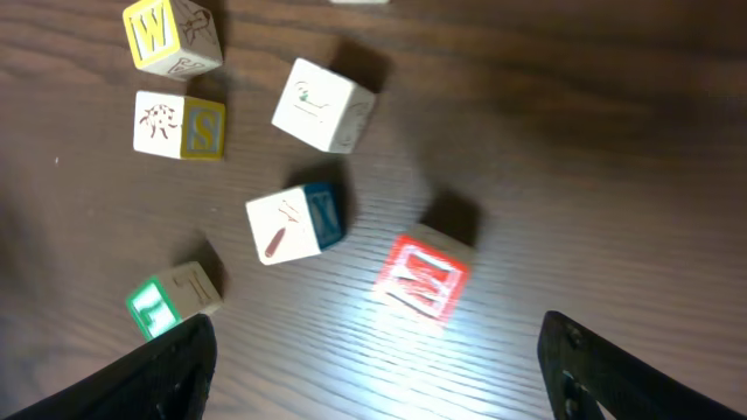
Find: distance between gripper tips and the little red block seen at (423,278). No need to be exact.
Answer: about 6 centimetres
